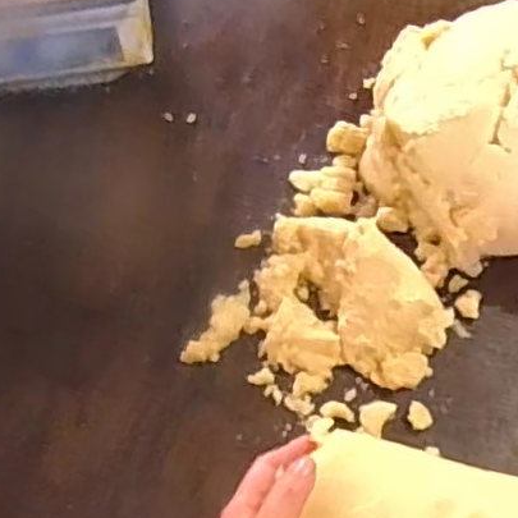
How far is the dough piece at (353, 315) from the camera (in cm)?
66.7
